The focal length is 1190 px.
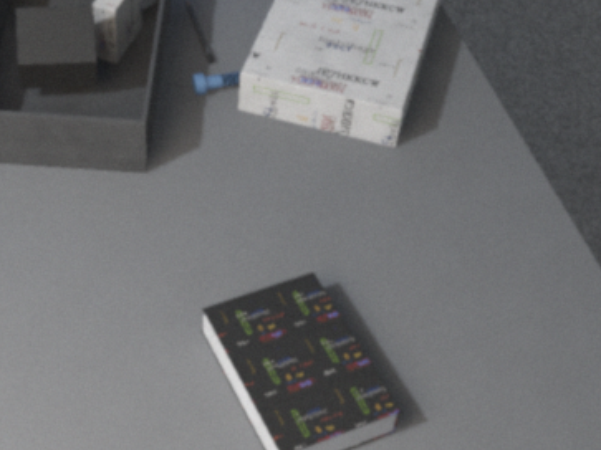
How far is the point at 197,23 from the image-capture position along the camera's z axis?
57.13 inches

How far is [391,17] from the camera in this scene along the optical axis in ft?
4.63

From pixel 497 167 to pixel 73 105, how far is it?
48.4cm

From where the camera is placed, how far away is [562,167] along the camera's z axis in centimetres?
265.4

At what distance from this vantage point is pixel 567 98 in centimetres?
281.1

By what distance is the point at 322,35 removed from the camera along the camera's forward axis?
1.38m

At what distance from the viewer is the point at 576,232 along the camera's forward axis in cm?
128.1

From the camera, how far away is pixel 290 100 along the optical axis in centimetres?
133.3

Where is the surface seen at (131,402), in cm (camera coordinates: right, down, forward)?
(-15.6, 16.5, 109.1)

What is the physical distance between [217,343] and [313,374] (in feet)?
0.32

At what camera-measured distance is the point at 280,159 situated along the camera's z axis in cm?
131.7

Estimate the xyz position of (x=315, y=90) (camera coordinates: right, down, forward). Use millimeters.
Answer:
(16, -149, 1315)

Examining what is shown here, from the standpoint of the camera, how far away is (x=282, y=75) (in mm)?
1327

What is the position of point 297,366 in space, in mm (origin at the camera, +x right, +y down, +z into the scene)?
(-3, 130, 1091)
